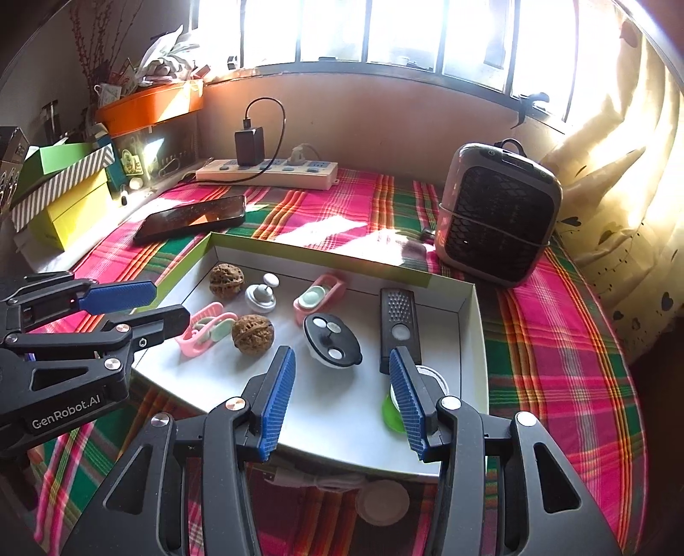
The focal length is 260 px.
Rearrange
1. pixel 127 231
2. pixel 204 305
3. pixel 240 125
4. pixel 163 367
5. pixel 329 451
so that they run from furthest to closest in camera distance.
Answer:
1. pixel 240 125
2. pixel 127 231
3. pixel 204 305
4. pixel 163 367
5. pixel 329 451

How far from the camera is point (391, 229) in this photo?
311 millimetres

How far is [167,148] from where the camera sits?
422mm

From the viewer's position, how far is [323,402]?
6.07 inches

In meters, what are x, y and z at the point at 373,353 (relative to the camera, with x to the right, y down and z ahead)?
(0.024, 0.047, 0.182)

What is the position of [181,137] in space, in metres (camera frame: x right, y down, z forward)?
(-0.358, -0.335, 0.443)

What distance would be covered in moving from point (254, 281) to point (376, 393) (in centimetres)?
14.1

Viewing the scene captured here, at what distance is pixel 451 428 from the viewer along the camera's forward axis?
6.8cm

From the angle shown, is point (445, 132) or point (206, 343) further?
point (445, 132)

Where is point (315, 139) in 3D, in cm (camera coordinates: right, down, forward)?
(-5.0, -29.8, 47.4)

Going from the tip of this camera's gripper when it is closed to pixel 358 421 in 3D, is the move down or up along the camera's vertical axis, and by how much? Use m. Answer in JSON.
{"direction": "down", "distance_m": 0.046}

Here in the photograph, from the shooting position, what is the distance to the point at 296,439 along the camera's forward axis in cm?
13.5

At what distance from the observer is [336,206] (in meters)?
0.34

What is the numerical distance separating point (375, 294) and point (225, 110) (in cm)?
55.2

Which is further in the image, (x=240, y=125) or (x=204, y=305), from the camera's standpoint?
(x=240, y=125)

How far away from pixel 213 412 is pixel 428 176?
1.683 ft

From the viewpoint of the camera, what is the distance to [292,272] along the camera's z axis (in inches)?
9.03

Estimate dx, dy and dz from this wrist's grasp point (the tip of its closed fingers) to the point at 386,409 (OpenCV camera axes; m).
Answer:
(0.027, 0.039, 0.019)

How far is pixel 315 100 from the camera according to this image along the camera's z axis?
1.381 ft

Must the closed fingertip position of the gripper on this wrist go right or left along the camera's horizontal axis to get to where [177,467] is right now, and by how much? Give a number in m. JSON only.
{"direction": "left", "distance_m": 0.049}

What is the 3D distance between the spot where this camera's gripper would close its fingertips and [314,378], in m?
0.05

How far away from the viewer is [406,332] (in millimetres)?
170

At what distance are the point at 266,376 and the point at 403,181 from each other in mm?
443

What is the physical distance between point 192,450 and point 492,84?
59.8cm

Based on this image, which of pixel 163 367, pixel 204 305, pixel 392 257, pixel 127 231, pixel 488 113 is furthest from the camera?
pixel 488 113

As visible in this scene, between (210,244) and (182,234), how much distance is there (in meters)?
0.09

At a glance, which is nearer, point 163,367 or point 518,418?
point 518,418
